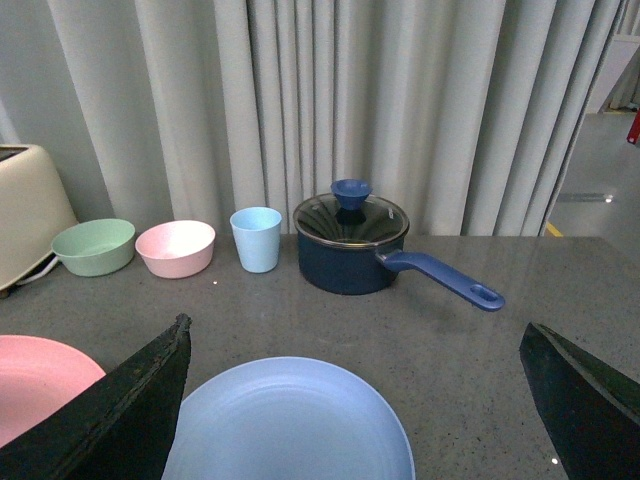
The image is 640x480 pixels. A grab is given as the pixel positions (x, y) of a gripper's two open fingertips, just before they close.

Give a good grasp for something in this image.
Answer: [[228, 246], [286, 244]]

